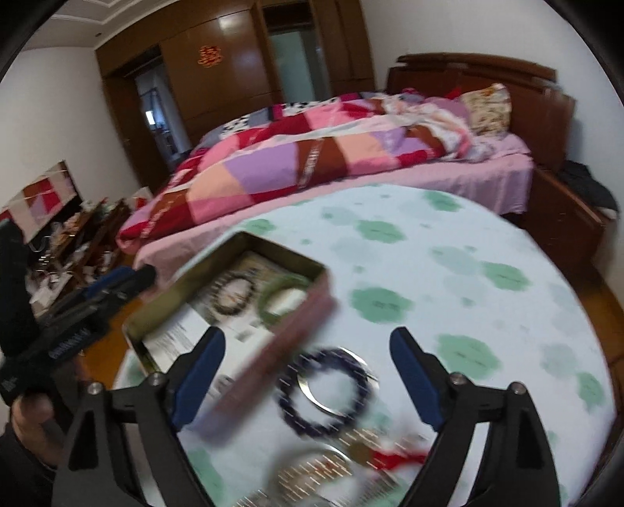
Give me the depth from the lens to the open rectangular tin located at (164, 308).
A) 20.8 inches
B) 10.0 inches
B) 10.0 inches
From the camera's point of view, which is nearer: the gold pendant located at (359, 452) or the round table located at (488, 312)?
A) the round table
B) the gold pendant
B) the gold pendant
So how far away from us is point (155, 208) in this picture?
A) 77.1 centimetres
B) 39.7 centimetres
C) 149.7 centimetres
A) 77.1 centimetres
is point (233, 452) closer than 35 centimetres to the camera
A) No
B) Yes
B) Yes
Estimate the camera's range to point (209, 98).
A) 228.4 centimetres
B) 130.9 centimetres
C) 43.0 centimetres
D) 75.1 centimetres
A) 228.4 centimetres
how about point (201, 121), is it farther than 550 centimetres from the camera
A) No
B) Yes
A) No
